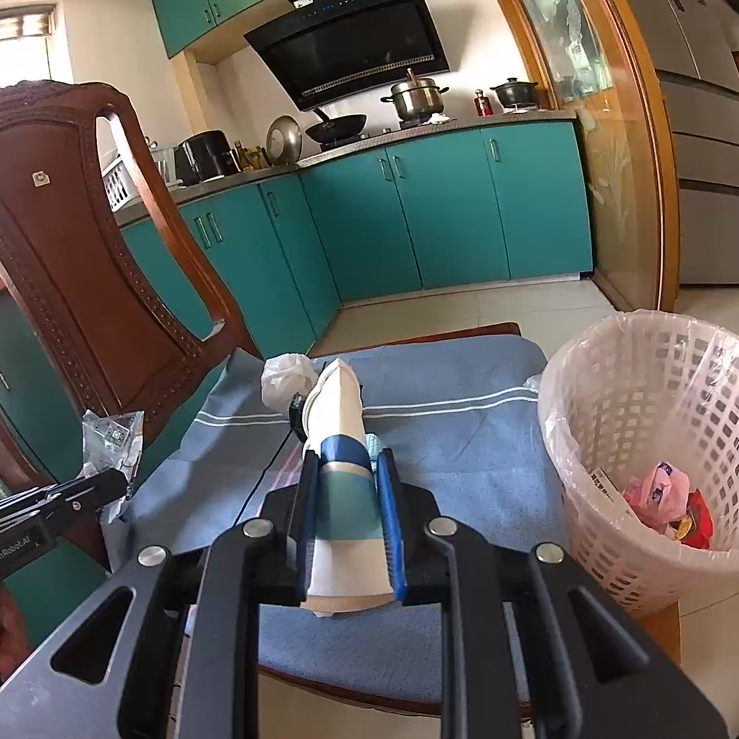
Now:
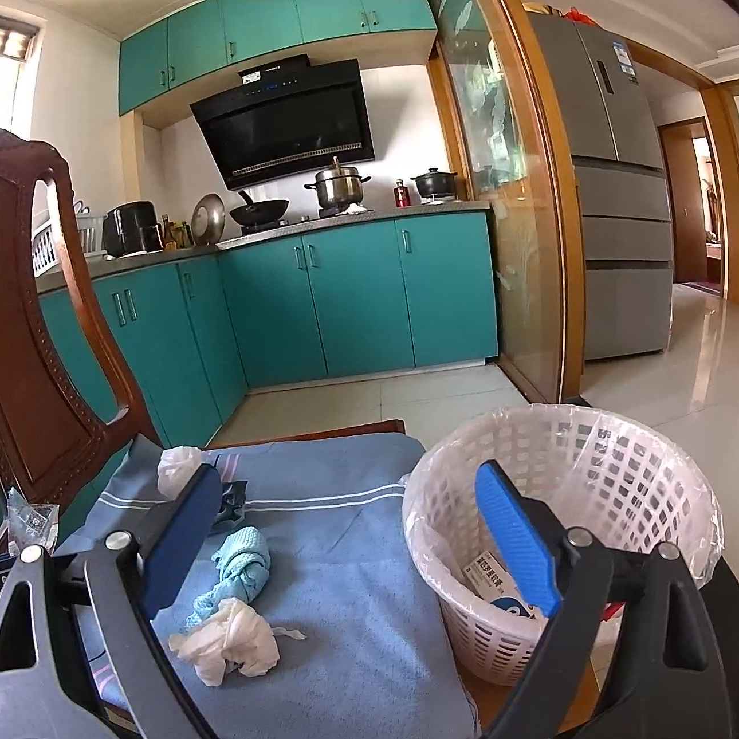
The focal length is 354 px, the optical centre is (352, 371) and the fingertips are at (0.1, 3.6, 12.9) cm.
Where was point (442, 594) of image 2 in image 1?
[587, 505]
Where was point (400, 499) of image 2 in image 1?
[527, 402]
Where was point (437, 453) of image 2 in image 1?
[568, 353]
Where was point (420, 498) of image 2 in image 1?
[558, 398]
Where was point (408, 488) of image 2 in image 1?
[542, 389]
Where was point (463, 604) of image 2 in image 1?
[609, 517]
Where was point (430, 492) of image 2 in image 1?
[563, 395]
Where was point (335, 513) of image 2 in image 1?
[459, 417]
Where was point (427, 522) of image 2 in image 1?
[567, 425]
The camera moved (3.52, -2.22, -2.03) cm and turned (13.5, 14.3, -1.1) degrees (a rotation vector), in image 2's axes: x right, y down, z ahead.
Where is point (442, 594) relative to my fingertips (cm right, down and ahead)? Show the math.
In image 1: (587, 505)
Lens distortion: too large to triangulate
Depth by eye ~ 18.1 cm
Right of the camera ~ 5.6 cm
Down from the camera ~ 13.7 cm
Offset = (right, down, depth) - fingertips = (5.6, 13.7, 18.1) - (0.1, 3.6, 12.9) = (5.5, 10.1, 5.2) cm
Would the fingertips close on that exact spot? no
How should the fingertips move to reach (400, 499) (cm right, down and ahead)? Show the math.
In image 1: (527, 402)
Lens distortion: too large to triangulate
Depth by eye ~ 32.6 cm
Right of the camera ~ 4.7 cm
Down from the camera ~ 12.5 cm
Offset = (right, down, depth) - fingertips = (4.7, 12.5, 32.6) - (0.1, 3.6, 12.9) = (4.6, 8.9, 19.7) cm
Would the fingertips close on that exact spot? no
